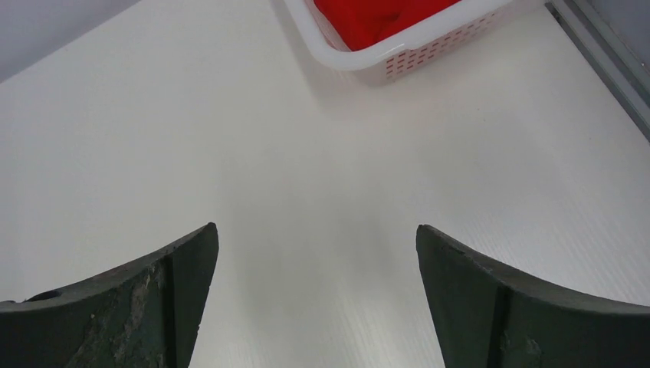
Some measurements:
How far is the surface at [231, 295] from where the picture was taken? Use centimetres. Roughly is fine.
About 32 cm
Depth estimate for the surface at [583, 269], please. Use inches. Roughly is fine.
About 10 in
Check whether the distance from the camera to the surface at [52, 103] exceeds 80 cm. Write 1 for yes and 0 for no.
0
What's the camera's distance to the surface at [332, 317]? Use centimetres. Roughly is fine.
About 29 cm
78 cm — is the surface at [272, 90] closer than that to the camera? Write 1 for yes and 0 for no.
1
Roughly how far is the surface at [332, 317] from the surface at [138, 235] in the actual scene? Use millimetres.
About 239 mm
